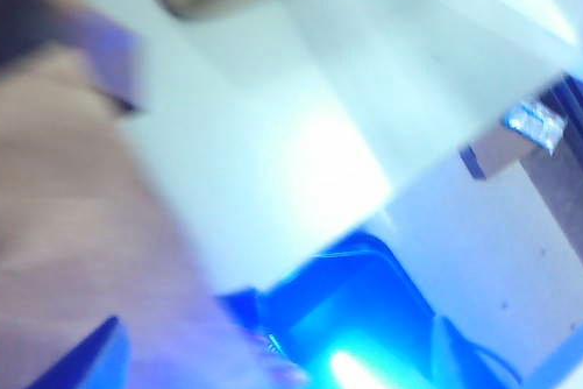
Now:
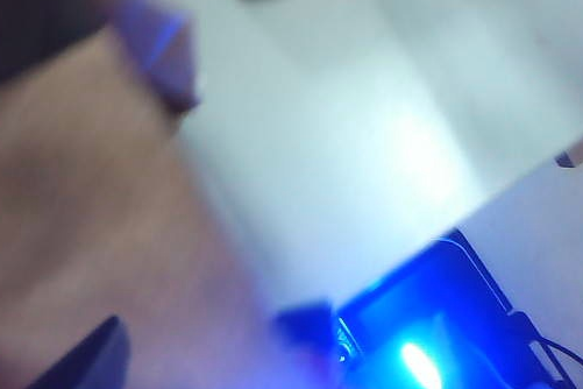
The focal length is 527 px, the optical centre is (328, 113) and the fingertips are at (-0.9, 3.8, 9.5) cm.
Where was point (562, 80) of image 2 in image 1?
[454, 92]
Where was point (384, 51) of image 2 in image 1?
[303, 69]
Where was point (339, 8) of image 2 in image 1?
[263, 31]
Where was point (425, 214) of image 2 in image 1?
[339, 208]
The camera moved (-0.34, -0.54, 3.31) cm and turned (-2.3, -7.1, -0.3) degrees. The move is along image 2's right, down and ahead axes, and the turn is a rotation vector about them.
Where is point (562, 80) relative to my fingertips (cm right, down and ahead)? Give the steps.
Same point in image 1: (454, 92)
Lens distortion: small
Without the rotation = (454, 92) rotated by (2.3, 7.1, 0.3) degrees = (526, 70)
Disparity in x = 526 - 562 = -36 px
Pixels from centre = 526 - 328 = 198 px
Depth = (focal length * move right - pixels from centre * move ahead) / disparity = (527 * (-0.34) - 198 * 3.31) / (-36) = (-179.18 - 655.38) / (-36) = -834.56 / (-36) = 23.2 cm
Right of the camera = (x - centre x) * depth / focal length = (562 - 328) * 23.2 / 527 = 10.3 cm
Down from the camera = (y - centre y) * depth / focal length = (80 - 113) * 23.2 / 527 = -1.5 cm
Offset = (right, down, depth) - fingertips = (10.3, -1.5, 23.2) - (-0.9, 3.8, 9.5) = (11.2, -5.3, 13.7) cm
Would the fingertips close on that exact spot? no
